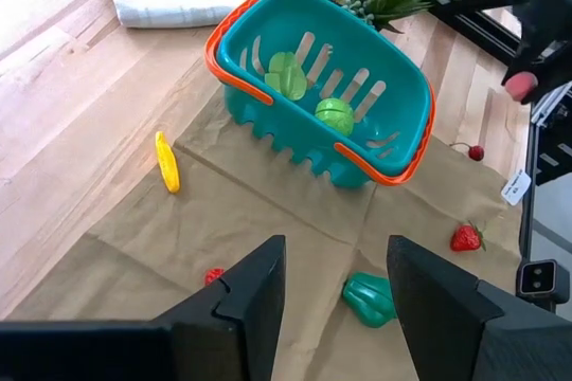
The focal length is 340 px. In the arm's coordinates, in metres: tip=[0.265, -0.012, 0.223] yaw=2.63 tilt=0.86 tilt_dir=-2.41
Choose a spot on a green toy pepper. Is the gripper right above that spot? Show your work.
Green toy pepper: pixel (367, 291)
Where the gripper would land: (233, 321)
Gap right in the picture ≈ 0.124 m
Gap up in the picture ≈ 0.030 m
Picture right, in the arm's axes = (cos(yaw), sin(yaw)) = (cos(2.63), sin(2.63)) = (-0.872, 0.490)
Picture up, in the arm's axes = (-sin(yaw), cos(yaw)) = (-0.490, -0.872)
Move = gap right × picture right + gap up × picture up = 0.124 × (-0.872, 0.490) + 0.030 × (-0.490, -0.872) = (-0.123, 0.035) m
Target = tip + move = (0.265, -0.012) + (-0.123, 0.035) = (0.142, 0.023) m
Length of the move = √((-0.123)² + 0.035²) = 0.128 m
Lined up (within 0.02 m)? 0.128 ≥ 0.02, so no
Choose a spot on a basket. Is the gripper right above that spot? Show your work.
Basket: pixel (357, 68)
Where the gripper would land: (233, 321)
Gap right in the picture ≈ 0.113 m
Gap up in the picture ≈ 0.289 m
Picture right, in the arm's axes = (cos(yaw), sin(yaw)) = (cos(2.63), sin(2.63)) = (-0.872, 0.490)
Picture up, in the arm's axes = (-sin(yaw), cos(yaw)) = (-0.490, -0.872)
Move = gap right × picture right + gap up × picture up = 0.113 × (-0.872, 0.490) + 0.289 × (-0.490, -0.872) = (-0.240, -0.197) m
Target = tip + move = (0.265, -0.012) + (-0.240, -0.197) = (0.025, -0.209) m
Length of the move = √((-0.240)² + (-0.197)²) = 0.310 m
Lined up (within 0.02 m)? 0.310 ≥ 0.02, so no
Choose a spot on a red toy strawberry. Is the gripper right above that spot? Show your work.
Red toy strawberry: pixel (468, 237)
Where the gripper would land: (233, 321)
Gap right in the picture ≈ 0.273 m
Gap up in the picture ≈ 0.103 m
Picture right, in the arm's axes = (cos(yaw), sin(yaw)) = (cos(2.63), sin(2.63)) = (-0.872, 0.490)
Picture up, in the arm's axes = (-sin(yaw), cos(yaw)) = (-0.490, -0.872)
Move = gap right × picture right + gap up × picture up = 0.273 × (-0.872, 0.490) + 0.103 × (-0.490, -0.872) = (-0.289, 0.044) m
Target = tip + move = (0.265, -0.012) + (-0.289, 0.044) = (-0.024, 0.032) m
Length of the move = √((-0.289)² + 0.044²) = 0.292 m
Lined up (within 0.02 m)? 0.292 ≥ 0.02, so no
